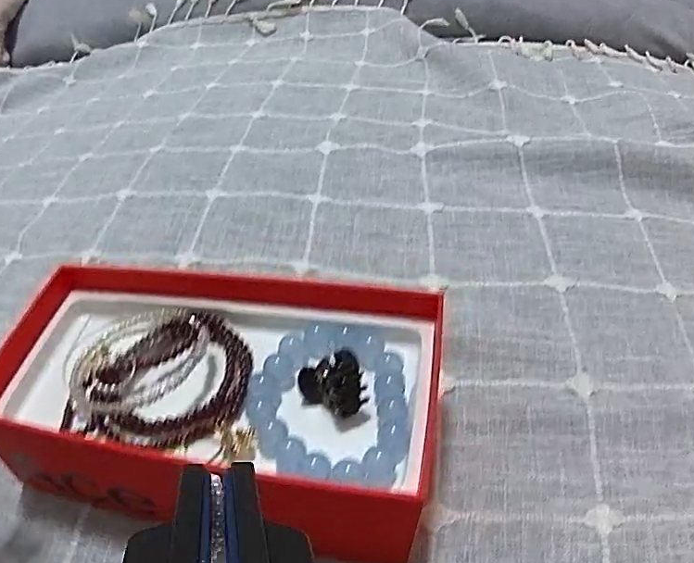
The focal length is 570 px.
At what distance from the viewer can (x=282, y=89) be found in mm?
532

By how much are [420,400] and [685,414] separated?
0.143 meters

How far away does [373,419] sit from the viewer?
0.202 metres

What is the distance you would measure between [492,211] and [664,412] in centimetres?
16.9

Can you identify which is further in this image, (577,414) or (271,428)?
(577,414)

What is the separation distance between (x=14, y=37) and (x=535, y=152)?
79.2 centimetres

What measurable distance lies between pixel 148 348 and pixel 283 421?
0.232 feet

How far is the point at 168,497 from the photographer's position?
188 mm

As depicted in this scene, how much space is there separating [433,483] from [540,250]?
0.542 feet

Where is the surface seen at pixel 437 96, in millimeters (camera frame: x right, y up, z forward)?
(89, 169, 507)

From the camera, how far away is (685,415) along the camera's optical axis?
0.235 meters

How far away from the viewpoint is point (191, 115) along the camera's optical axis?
50.4 centimetres

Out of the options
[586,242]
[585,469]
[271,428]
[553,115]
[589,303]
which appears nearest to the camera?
[271,428]

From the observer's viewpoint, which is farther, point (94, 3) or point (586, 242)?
point (94, 3)

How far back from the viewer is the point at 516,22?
0.605m

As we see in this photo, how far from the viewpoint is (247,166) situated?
1.362ft

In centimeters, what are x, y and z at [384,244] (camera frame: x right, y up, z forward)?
(2.3, 2.1, 33.7)

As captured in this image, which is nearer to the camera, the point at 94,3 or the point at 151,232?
the point at 151,232

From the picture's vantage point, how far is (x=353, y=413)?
20.2cm

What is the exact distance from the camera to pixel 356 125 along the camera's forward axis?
46.4cm

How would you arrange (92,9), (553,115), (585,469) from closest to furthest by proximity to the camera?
(585,469)
(553,115)
(92,9)

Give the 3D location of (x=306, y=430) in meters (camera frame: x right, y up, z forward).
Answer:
(-0.014, -0.053, 0.200)
